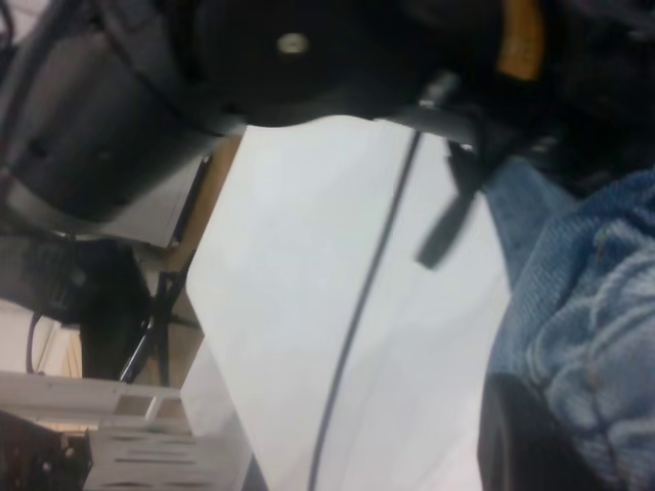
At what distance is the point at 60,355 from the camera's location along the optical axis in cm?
389.3

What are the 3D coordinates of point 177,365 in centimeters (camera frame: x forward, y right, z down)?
(299.1, -69.1, 54.6)

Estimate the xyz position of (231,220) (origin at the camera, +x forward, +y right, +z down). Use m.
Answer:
(0.768, -0.111, -0.039)

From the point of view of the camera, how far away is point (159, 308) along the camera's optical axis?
2851 millimetres

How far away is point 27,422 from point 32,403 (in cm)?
29.7

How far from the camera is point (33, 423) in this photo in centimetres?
123.3

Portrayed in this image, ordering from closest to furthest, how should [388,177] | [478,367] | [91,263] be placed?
[478,367]
[388,177]
[91,263]

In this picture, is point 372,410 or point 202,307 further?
point 202,307

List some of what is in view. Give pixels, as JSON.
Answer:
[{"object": "gathered waistband", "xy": [594, 307]}]

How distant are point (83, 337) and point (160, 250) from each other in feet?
2.33

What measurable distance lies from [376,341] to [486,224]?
0.432 feet

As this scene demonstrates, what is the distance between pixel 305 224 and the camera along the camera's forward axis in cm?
62.0

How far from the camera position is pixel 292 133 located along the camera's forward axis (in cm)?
68.4

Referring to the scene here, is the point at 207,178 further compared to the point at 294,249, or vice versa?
the point at 207,178

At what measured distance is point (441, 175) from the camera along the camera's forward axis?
47.0 centimetres

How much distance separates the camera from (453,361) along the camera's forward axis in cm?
42.1

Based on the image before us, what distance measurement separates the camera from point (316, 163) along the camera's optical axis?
62.7 cm

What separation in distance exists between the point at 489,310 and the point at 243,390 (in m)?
0.33
